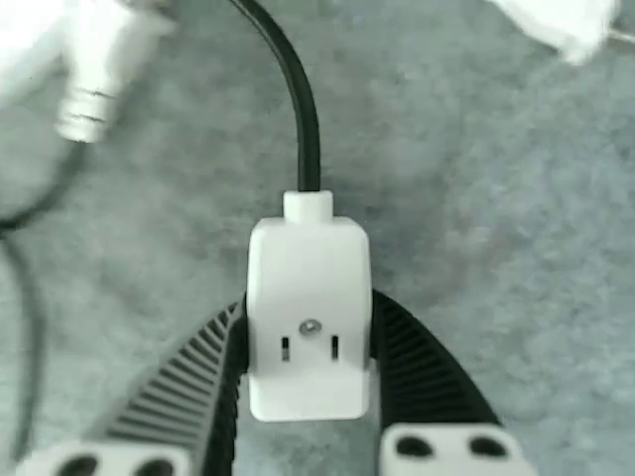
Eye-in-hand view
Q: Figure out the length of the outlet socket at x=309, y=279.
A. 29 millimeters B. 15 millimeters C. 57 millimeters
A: C.
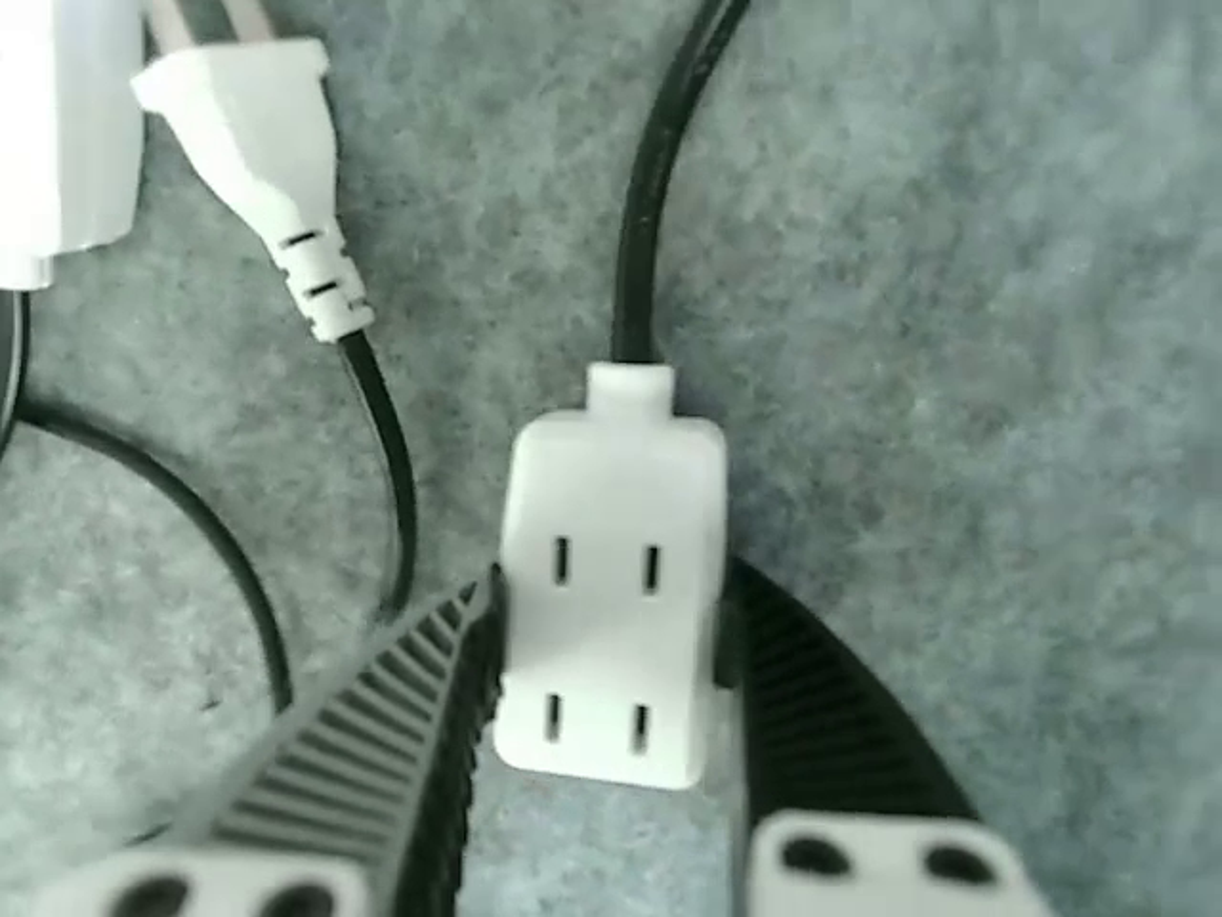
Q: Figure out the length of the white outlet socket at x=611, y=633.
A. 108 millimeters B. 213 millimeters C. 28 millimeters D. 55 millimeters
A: D.
